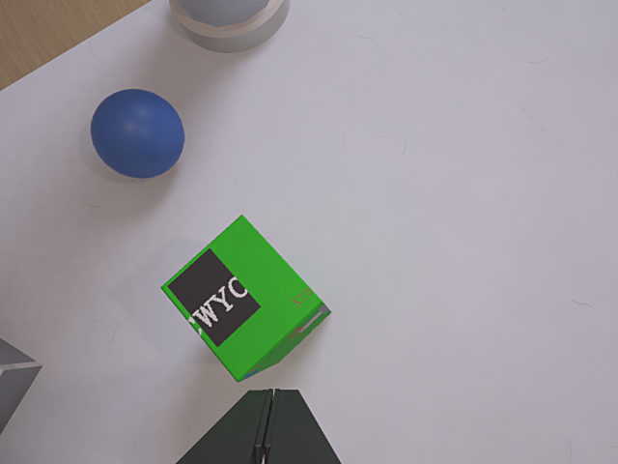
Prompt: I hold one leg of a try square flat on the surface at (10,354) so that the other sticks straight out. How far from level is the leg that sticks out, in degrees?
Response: 0

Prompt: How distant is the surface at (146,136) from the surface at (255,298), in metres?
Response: 0.139

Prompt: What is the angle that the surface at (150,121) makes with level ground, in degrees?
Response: 39

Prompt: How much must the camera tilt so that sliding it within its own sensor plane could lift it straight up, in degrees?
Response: 76

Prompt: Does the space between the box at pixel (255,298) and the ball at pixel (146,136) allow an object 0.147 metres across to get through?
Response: No

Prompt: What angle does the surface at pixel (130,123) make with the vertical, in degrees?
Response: 68

